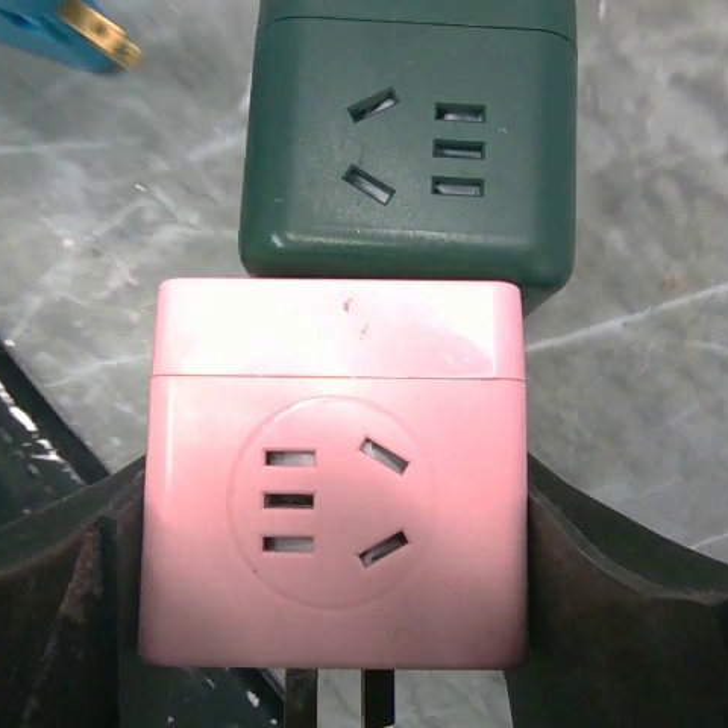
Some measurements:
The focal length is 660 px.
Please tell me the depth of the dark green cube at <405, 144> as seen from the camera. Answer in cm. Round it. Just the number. 11
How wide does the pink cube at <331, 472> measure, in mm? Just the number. 59
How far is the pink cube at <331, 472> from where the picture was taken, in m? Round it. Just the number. 0.10
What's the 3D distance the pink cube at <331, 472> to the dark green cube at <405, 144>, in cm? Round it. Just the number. 6
